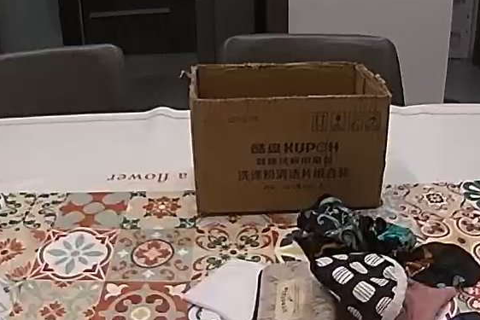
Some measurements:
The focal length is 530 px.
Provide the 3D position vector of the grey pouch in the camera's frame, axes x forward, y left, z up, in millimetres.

(471, -69, -135)

